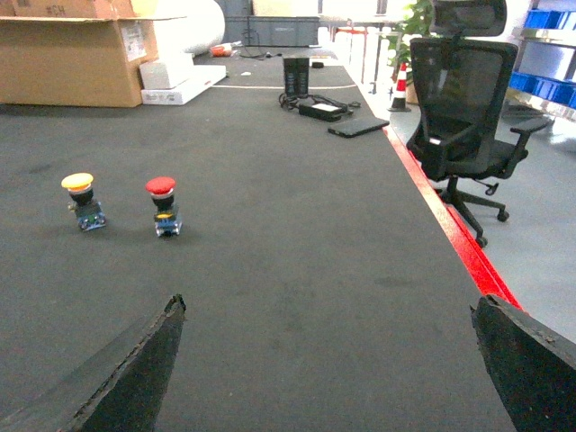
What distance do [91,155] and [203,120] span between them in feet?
1.110

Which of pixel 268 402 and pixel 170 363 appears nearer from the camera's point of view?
pixel 170 363

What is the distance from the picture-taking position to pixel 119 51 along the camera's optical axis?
41.97 inches

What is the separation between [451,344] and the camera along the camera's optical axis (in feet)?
1.190

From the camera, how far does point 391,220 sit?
1.879 ft

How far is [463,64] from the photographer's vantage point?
153.9 cm

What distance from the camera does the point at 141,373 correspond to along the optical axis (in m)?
0.078

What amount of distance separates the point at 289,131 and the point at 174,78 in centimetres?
50.8

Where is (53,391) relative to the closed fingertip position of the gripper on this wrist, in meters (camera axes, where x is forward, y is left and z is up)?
(-0.037, 0.052, -0.007)

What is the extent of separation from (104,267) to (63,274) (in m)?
0.047

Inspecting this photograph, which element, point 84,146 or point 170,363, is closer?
point 170,363

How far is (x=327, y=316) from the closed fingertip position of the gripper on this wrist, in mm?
302

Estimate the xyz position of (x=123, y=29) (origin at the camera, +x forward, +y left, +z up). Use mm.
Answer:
(1066, 502, 576)

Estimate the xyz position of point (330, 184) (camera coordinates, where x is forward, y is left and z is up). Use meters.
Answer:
(0.688, -0.070, 0.074)

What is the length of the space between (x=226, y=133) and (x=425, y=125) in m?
1.254

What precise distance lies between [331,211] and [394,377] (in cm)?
31.3

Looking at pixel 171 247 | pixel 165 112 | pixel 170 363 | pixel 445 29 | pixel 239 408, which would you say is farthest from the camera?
pixel 445 29

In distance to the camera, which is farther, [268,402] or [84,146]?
[84,146]

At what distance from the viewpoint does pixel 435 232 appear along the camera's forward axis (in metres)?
0.543

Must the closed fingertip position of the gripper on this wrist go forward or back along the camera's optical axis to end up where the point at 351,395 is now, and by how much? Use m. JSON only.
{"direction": "forward", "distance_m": 0.215}

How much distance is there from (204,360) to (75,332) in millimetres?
143

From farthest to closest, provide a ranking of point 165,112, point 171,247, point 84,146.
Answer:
point 165,112
point 84,146
point 171,247

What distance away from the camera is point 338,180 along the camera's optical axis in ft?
2.314

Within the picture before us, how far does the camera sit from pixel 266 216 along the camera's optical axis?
575mm

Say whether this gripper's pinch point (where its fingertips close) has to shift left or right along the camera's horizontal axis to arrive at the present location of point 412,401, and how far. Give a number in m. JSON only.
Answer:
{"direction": "right", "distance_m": 0.094}

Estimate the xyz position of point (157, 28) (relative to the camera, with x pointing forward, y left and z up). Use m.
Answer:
(1.275, 0.483, 0.692)

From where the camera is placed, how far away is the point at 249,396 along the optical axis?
1.032 ft
